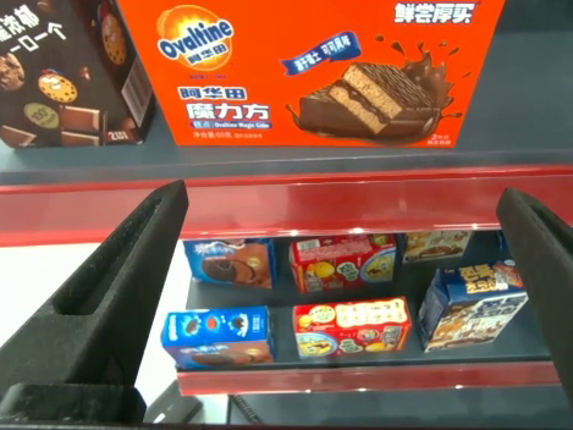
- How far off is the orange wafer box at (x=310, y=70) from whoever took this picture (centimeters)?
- 19.4 cm
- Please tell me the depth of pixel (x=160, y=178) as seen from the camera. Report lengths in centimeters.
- 23.7 cm
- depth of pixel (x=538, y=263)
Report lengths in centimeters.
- 9.8 cm
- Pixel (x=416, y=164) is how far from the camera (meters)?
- 0.219 m
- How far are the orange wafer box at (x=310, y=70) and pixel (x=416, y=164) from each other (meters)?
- 0.078 m
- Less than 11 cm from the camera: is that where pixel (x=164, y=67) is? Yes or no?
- No
